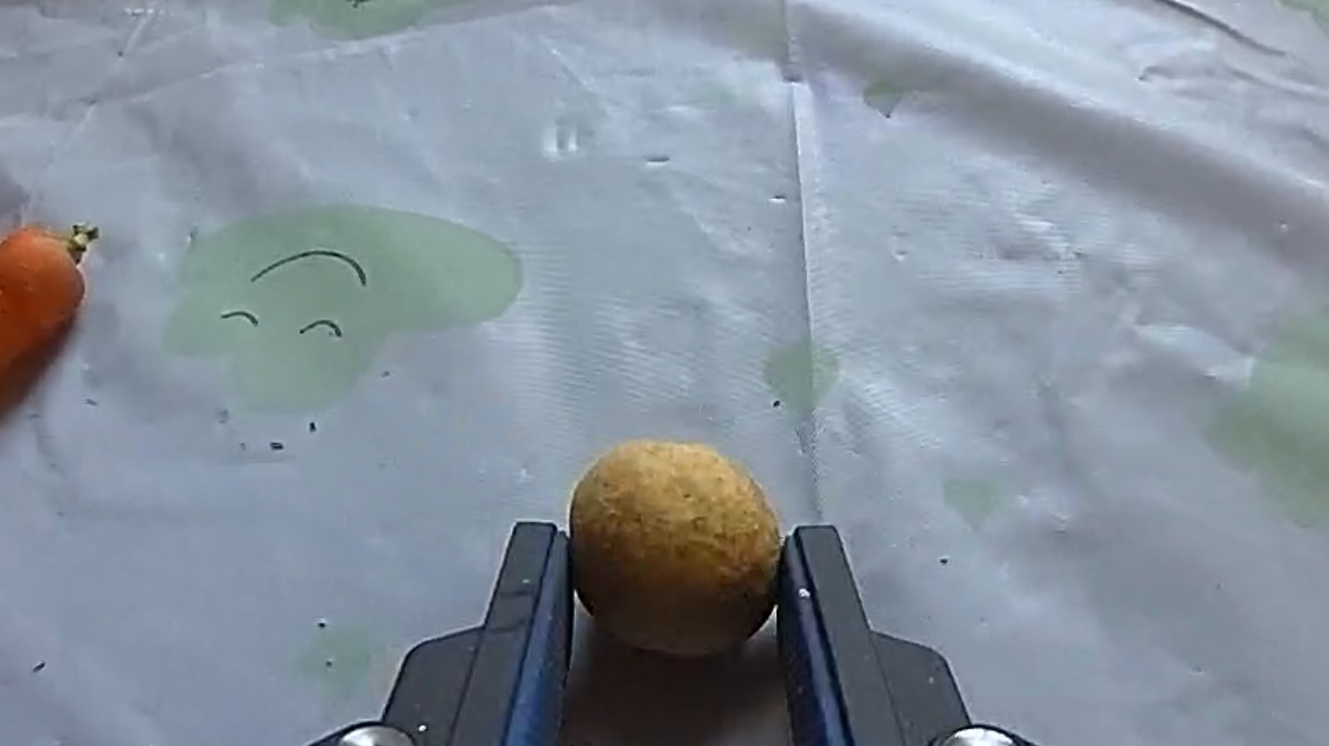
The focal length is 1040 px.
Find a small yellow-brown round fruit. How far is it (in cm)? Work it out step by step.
Position in the image: (672, 544)
Edge pixels: (675, 442), (675, 657)
Size in the image = 657 - 442 = 215 px
True size ≈ 2.5 cm
Distance = focal length * true size / size in the image = 1040 * 2.5 / 215 = 12.1 cm
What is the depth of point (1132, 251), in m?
0.154
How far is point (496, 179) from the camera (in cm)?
18.3
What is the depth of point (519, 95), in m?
0.198
